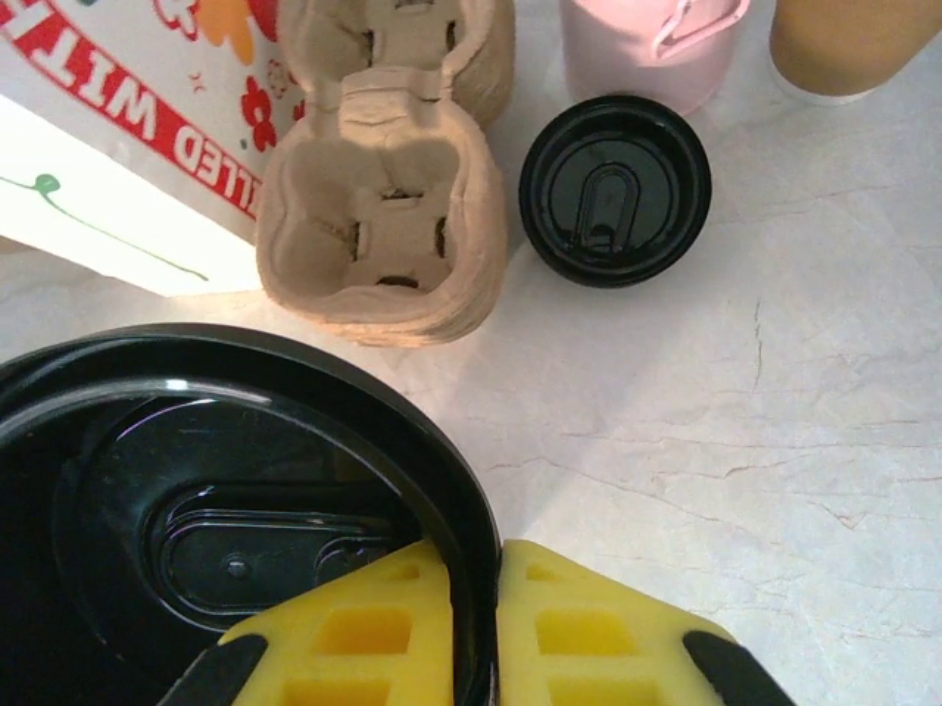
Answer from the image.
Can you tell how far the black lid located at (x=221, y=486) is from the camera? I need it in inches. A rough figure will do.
4 in.

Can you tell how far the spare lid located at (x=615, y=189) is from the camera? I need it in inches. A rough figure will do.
11 in.

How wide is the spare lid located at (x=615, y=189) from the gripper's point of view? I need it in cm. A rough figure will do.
9 cm.

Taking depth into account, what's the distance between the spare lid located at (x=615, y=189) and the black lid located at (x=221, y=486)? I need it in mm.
245 mm.

